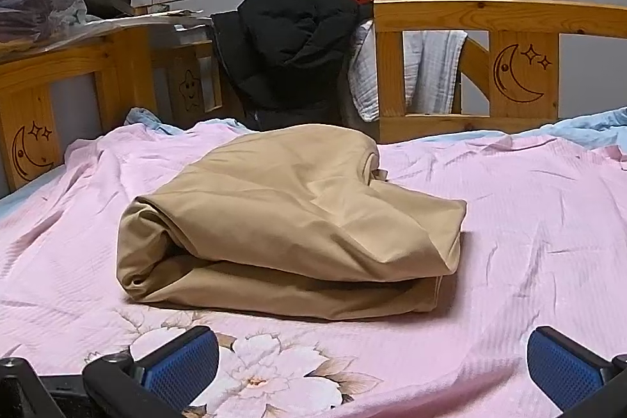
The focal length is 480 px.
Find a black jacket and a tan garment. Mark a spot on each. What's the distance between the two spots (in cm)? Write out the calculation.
Black jacket: at (283, 49), depth ≈ 104.7 cm
Tan garment: at (283, 222), depth ≈ 35.1 cm
Offset in the image plane ≈ 40.7 cm
Depth offset = 104.7 - 35.1 = 69.6 cm
Distance = sqrt(offset in the image plane^2 + depth offset^2) = sqrt(40.7^2 + 69.6^2) = 80.6 cm
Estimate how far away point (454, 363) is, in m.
0.30
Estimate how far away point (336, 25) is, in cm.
109.2
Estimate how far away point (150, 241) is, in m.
0.36
